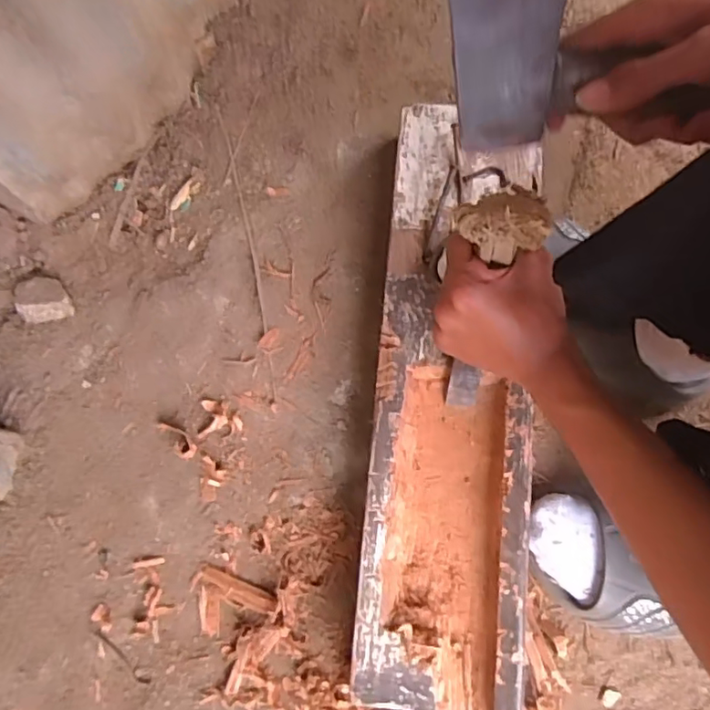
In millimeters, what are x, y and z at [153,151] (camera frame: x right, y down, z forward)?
(-228, -230, 642)

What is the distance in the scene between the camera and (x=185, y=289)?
579 mm

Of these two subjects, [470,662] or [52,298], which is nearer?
[470,662]

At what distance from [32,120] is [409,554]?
50.8 cm

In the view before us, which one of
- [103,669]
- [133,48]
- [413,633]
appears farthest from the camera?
[133,48]

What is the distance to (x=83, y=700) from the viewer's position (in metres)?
0.49

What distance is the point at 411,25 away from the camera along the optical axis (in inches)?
24.98

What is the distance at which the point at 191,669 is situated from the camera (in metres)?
0.49

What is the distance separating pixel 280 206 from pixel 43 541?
398mm

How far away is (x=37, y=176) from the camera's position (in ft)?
1.82

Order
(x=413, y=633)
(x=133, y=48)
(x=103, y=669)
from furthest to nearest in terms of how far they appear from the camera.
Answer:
(x=133, y=48) > (x=103, y=669) > (x=413, y=633)

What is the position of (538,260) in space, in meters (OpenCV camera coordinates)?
(0.128, -0.066, 0.389)

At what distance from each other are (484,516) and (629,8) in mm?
375

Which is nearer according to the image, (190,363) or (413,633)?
(413,633)

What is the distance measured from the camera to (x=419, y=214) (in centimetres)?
52.8

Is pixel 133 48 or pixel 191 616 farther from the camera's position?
pixel 133 48

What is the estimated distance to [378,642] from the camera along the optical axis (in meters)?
0.44

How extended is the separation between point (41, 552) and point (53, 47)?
445 millimetres

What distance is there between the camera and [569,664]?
19.06 inches

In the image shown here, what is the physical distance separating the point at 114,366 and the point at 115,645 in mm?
256

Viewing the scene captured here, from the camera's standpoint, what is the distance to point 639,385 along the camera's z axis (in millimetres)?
509

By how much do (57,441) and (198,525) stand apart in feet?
0.54

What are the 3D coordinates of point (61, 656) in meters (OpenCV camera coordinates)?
(-0.257, 0.264, 0.496)
